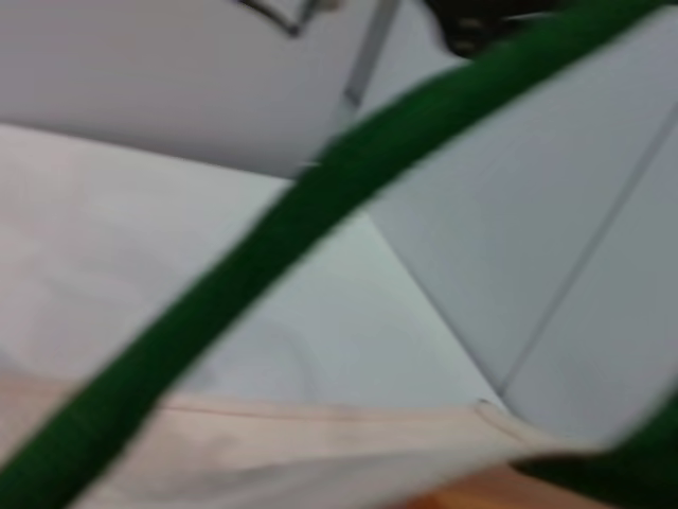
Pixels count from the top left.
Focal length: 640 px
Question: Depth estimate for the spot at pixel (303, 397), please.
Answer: Somewhere near 420 mm.

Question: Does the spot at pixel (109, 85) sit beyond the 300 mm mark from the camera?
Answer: yes

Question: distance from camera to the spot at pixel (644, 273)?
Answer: It's roughly 413 mm from the lens.

